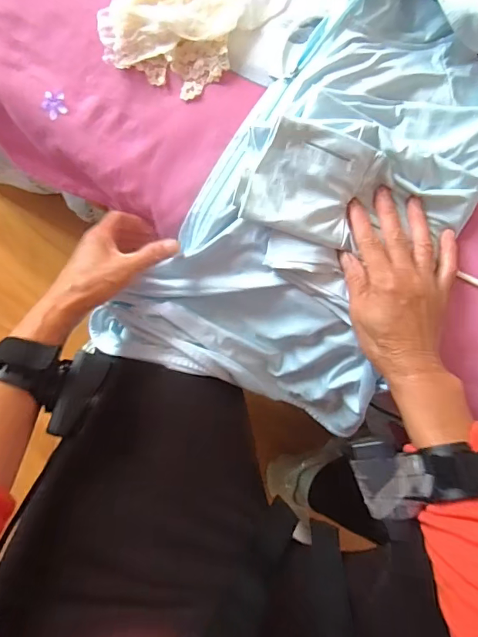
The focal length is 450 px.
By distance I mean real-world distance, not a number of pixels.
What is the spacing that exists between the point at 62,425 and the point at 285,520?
0.239 meters

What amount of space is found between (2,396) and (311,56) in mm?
376

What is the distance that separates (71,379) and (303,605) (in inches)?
10.45

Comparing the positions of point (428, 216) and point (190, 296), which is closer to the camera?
point (428, 216)

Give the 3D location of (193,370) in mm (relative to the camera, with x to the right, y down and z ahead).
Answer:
(-45, 48, 459)

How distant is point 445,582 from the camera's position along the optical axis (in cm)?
32.5

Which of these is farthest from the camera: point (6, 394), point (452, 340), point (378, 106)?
point (452, 340)

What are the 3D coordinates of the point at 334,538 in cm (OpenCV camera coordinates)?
(9.6, 21.8, 48.5)

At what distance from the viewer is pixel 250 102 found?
1.268ft

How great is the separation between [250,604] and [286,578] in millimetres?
59

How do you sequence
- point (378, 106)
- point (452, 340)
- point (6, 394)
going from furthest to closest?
point (452, 340) → point (378, 106) → point (6, 394)

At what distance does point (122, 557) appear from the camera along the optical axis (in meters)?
0.401

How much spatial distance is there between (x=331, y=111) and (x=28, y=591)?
1.503ft

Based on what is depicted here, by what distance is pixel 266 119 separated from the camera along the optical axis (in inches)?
15.11

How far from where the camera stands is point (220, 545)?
1.320 feet

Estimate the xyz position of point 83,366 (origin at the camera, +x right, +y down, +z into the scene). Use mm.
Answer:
(-130, 37, 385)

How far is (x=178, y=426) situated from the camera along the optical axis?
460 millimetres

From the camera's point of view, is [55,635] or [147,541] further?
[147,541]

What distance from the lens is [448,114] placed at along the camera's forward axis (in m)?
0.389

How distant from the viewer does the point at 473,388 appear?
0.446 metres

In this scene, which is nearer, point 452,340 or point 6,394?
point 6,394

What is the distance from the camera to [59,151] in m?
0.449

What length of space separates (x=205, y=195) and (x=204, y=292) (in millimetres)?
100
